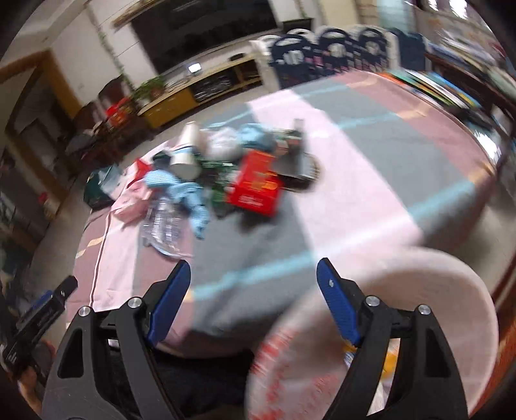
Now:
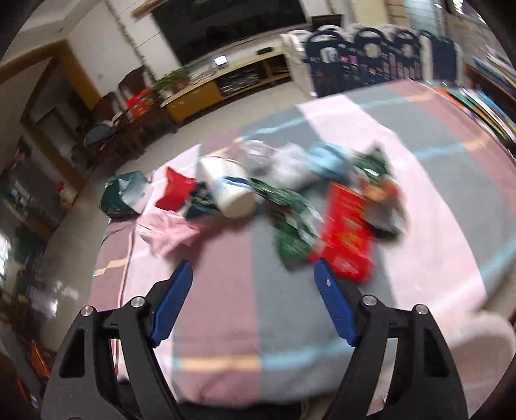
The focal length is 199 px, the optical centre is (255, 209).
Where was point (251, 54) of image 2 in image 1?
[224, 60]
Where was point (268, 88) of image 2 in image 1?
[240, 92]
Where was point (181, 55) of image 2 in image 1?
[159, 64]
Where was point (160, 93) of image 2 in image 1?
[137, 102]
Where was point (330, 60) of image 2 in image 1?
[297, 62]
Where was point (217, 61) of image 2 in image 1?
[191, 69]
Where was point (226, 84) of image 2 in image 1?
[200, 90]
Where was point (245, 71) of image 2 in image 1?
[218, 77]
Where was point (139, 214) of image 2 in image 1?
[115, 200]
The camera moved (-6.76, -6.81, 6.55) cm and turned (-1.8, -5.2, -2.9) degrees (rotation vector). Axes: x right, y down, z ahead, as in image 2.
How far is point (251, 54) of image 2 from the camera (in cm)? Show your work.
Same point in image 1: (224, 60)
Lens distortion: too large to triangulate
Depth by eye ≈ 190.8 cm
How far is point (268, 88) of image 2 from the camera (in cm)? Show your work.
Same point in image 1: (240, 92)
Lens distortion: too large to triangulate
Depth by eye ≈ 197.8 cm
